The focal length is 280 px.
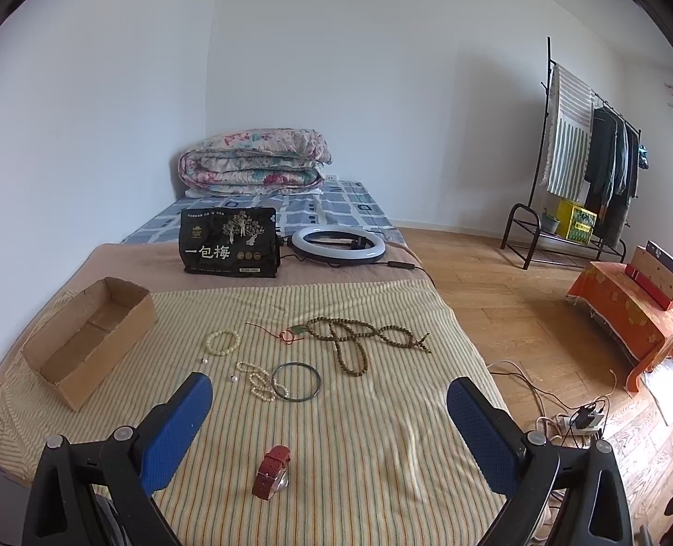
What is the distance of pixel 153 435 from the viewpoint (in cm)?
5.9

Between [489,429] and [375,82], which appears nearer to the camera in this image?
[489,429]

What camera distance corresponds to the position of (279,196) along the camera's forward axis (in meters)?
1.300

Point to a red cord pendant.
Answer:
[291, 333]

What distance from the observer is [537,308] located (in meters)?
1.188

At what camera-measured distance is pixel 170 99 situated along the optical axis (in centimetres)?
100.4

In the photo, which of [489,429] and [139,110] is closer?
[489,429]

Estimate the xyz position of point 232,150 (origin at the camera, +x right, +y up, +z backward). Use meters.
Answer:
(-0.479, 0.579, -1.175)

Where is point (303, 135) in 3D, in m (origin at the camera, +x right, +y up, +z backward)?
(-0.148, 0.645, -1.210)

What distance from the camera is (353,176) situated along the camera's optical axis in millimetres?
1788

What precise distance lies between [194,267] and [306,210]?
2.014 feet

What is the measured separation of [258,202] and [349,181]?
29.57 inches

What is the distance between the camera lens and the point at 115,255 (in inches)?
25.85

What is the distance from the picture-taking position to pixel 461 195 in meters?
1.890

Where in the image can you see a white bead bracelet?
(223,342)

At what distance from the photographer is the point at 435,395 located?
36.5 cm

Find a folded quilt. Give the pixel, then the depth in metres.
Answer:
(254, 163), 1.248 metres

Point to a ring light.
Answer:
(338, 244)

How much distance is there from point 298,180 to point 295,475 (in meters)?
1.266

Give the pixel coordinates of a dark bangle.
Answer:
(297,382)

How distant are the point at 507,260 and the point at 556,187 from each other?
2.166ft

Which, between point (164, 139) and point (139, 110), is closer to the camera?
point (139, 110)

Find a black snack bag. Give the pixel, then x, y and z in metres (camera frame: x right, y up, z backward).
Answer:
(229, 248), at (-0.238, 0.056, -0.602)
